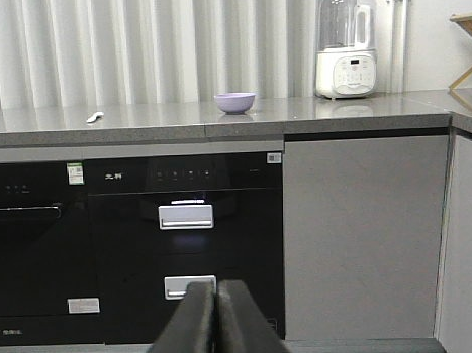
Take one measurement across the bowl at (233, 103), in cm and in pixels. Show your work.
True span ≈ 10.9 cm
Edges: (216, 103), (252, 103)
Apparent span = 252 - 216 = 36 px
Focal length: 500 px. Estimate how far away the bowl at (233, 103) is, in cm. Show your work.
Distance from the camera = focal length · true span / apparent span = 500 · 10.9 / 36 = 151.4 cm
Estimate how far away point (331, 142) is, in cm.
141.0
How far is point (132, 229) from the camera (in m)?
1.517
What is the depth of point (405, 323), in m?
1.582
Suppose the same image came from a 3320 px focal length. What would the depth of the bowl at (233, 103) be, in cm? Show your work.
Distance from the camera = focal length · true span / apparent span = 3320 · 10.9 / 36 = 1005.2 cm
